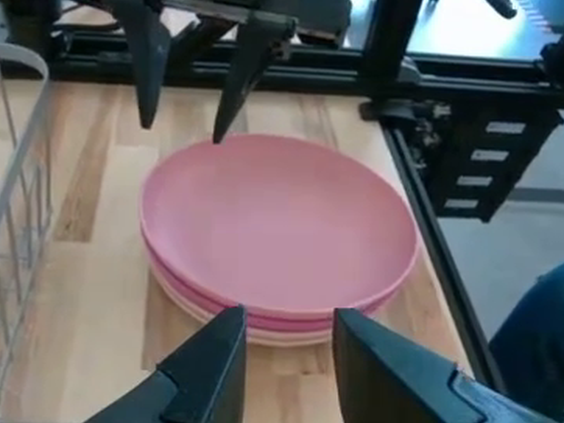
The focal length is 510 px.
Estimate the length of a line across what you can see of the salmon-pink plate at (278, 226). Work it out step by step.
Real size ≈ 18.8 cm
Opposite edges: (141, 213), (416, 241)
Size in the image = sqrt((416 - 141)^2 + (241 - 213)^2) = 276 px
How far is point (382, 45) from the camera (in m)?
0.51
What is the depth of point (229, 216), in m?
0.39
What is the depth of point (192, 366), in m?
0.08
